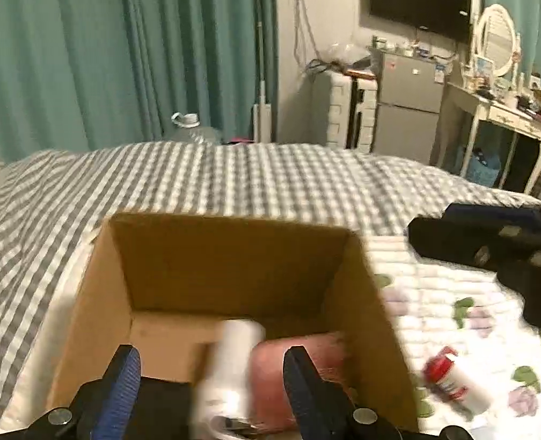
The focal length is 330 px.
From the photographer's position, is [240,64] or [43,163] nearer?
[43,163]

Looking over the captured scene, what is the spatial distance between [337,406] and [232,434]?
0.431 ft

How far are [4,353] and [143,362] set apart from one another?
12.5 cm

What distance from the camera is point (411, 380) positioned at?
0.15 m

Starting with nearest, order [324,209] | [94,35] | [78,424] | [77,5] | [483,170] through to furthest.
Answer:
[78,424] → [324,209] → [77,5] → [94,35] → [483,170]

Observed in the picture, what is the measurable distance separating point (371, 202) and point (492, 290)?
0.667 feet

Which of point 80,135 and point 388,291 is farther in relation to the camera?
point 80,135

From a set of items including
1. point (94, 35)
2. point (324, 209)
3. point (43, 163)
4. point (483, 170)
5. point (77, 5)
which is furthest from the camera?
point (483, 170)

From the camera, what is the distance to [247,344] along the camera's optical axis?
0.24 metres

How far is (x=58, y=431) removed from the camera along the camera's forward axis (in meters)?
0.05

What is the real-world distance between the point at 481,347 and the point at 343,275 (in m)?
0.21

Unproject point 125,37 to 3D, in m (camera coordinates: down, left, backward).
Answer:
(-1.204, 0.840, -1.728)

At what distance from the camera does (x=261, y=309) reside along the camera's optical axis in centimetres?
28.3

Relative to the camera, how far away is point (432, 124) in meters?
1.76

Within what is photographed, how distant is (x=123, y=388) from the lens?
0.08m

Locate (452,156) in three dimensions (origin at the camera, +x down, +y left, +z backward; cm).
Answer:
(-47.9, -128.0, -203.4)

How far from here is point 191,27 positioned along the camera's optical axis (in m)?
1.81

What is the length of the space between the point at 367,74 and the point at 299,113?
0.62 meters

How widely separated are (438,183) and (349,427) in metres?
0.50

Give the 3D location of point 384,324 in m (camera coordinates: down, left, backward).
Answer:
(0.063, -0.074, -0.193)

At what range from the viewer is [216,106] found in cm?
212.4

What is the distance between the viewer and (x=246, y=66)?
6.557ft

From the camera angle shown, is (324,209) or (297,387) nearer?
(297,387)
